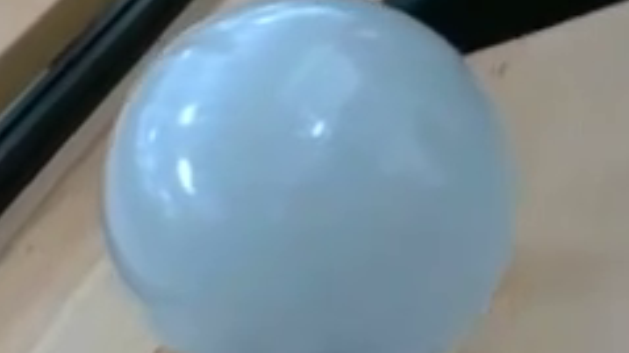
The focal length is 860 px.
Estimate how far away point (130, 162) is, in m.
0.12
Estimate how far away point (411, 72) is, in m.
0.12
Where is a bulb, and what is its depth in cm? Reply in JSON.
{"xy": [309, 162], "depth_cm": 11.2}
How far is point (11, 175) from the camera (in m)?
0.36
